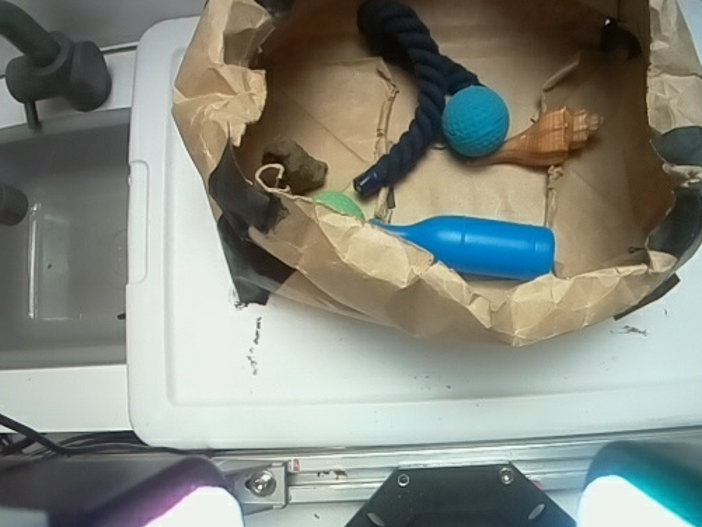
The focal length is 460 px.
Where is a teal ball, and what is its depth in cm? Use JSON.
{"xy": [477, 112], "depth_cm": 27.9}
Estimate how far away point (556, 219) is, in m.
0.30
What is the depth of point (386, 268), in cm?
19.1
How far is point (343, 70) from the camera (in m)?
0.31
